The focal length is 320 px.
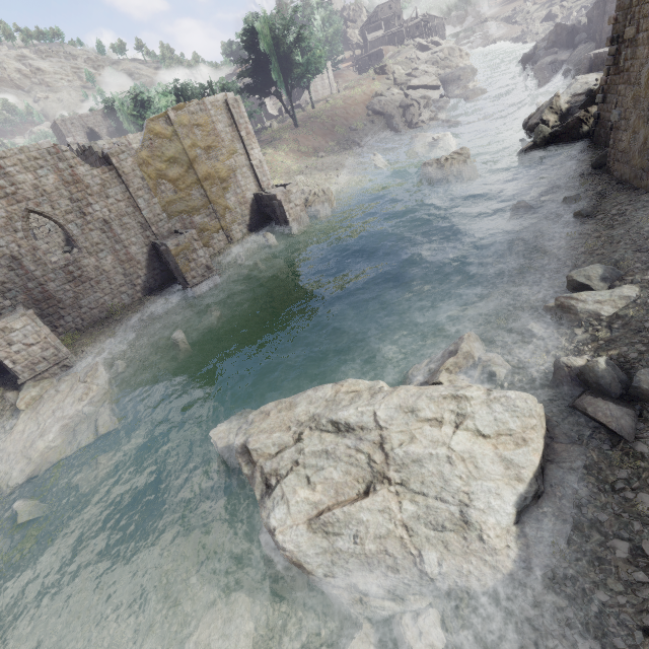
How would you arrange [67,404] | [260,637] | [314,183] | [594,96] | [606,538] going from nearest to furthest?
[606,538]
[260,637]
[67,404]
[594,96]
[314,183]

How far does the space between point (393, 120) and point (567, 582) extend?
56874 mm

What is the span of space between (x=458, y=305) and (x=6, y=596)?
1851 centimetres

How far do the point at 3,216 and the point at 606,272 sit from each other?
26924mm

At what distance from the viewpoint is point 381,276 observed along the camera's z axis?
1872 centimetres

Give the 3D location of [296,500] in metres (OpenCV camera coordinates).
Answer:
(-0.62, 3.89, 7.18)

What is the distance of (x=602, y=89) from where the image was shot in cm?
1761

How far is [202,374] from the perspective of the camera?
16031 mm

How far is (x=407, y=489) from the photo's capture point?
6.75 meters

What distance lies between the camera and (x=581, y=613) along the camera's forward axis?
5.23 m

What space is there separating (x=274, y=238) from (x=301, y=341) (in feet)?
40.6

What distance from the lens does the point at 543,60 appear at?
41.2 meters

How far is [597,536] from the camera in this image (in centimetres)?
580

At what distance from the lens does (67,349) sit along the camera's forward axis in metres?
18.3

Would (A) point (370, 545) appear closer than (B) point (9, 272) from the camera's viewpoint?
Yes

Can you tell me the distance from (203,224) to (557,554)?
2573cm

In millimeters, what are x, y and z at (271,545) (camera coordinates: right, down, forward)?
(-1279, 5297, 7793)

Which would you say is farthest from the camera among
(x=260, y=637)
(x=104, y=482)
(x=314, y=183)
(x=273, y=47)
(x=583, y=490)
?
(x=273, y=47)

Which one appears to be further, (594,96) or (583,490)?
(594,96)

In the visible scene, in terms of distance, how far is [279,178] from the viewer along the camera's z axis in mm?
33094

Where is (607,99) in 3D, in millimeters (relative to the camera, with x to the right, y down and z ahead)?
(15080, -11951, 17266)

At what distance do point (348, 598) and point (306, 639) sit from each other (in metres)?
1.44

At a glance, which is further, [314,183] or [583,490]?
[314,183]
